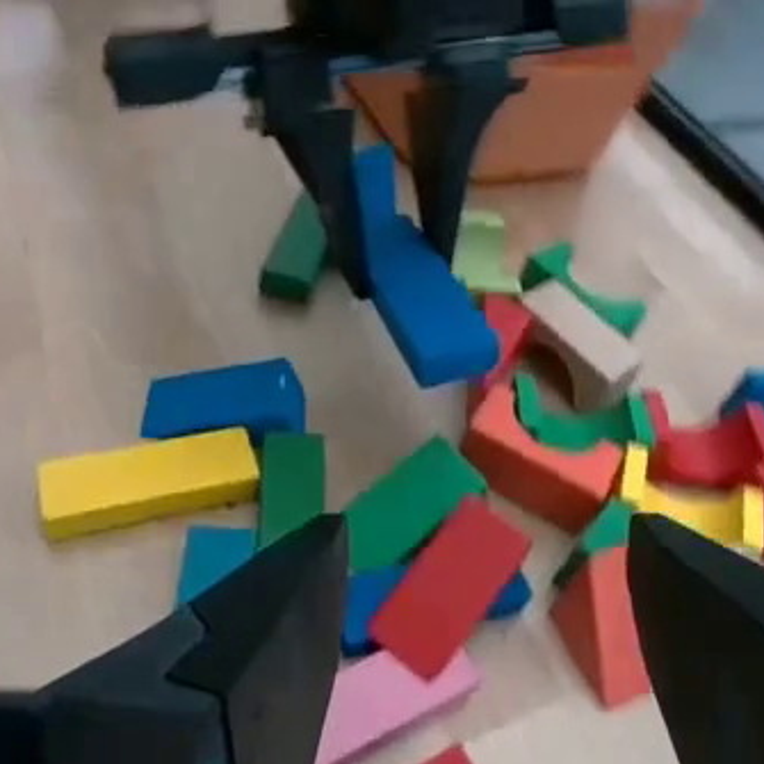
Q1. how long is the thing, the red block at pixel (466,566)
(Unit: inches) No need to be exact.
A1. 2 in

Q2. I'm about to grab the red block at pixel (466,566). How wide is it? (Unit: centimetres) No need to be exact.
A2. 3 cm

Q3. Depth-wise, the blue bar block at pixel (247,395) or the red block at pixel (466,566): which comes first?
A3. the red block

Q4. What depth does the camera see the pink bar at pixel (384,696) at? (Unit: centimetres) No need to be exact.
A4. 24 cm

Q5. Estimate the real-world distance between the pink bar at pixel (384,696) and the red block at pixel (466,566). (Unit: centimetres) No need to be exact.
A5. 5 cm

